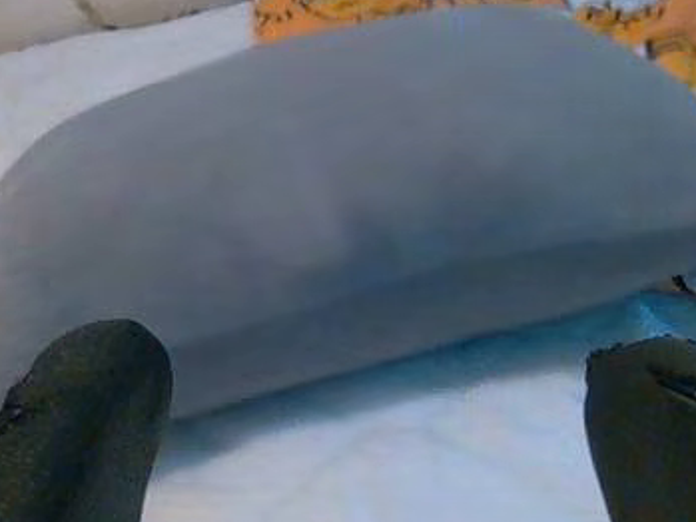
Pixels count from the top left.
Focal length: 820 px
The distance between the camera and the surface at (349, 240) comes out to 339 millimeters.
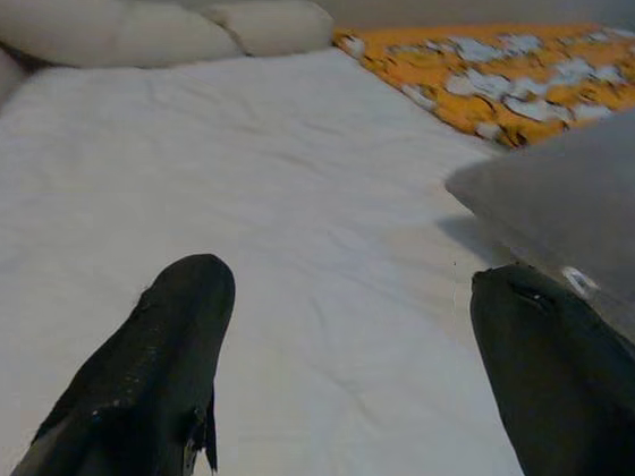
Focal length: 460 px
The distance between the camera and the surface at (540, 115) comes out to 718 millimeters.
